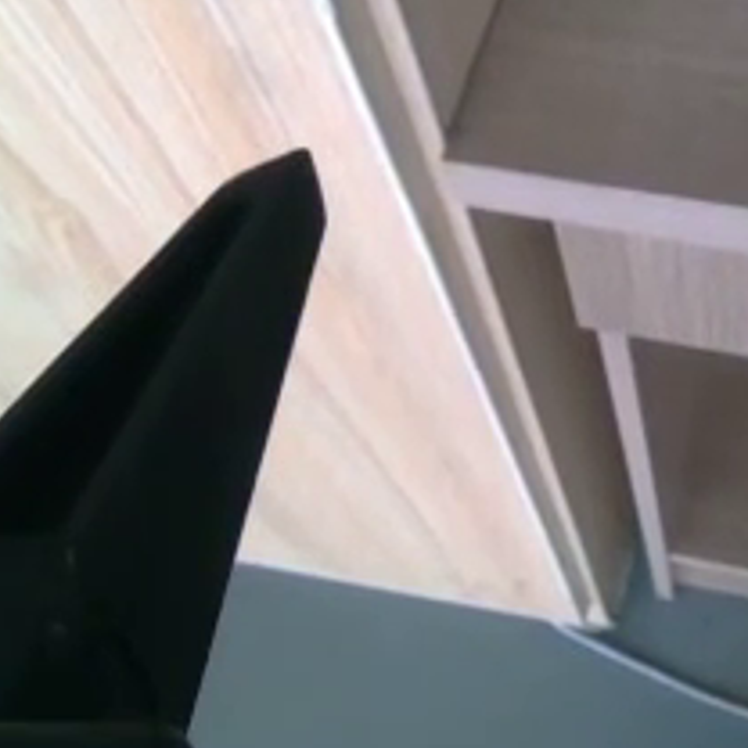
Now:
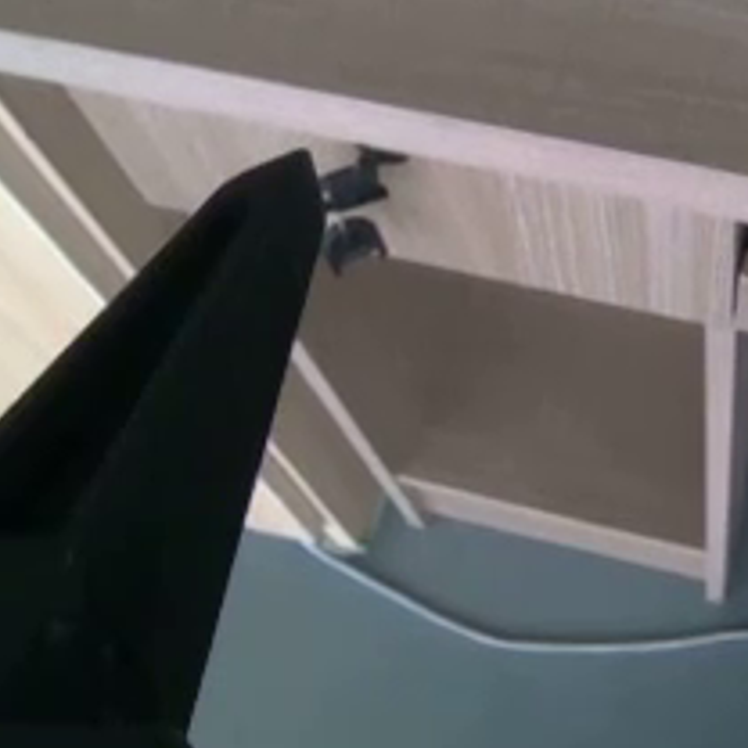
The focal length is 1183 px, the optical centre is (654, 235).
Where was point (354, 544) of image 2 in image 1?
[606, 621]
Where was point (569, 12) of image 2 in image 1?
out of view
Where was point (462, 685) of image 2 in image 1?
out of view
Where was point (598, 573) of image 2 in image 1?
out of view
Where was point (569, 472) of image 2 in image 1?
out of view
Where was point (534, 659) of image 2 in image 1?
out of view
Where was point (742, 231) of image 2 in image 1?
out of view
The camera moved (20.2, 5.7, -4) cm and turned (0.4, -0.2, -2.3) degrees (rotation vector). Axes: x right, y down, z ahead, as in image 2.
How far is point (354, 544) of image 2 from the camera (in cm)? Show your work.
Match in image 1: (606, 621)
Lens distortion: small
Without the rotation = (606, 621) rotated by (-0.4, 0.2, 2.3) degrees = (594, 628)
Parallax in x = 594 - 354 = 240 px
Pixels from centre = 594 - 654 = -60 px
Depth = (focal length · move right - pixels from centre · move ahead) / parallax = (1183 · 20.2 - (-60) · (-4)) / 240 = (23896.6 - 240) / 240 = 23656.6 / 240 = 98.6 cm
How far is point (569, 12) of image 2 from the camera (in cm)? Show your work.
Match in image 1: out of view, so can't triangulate
Estimated depth ≈ 41.5 cm
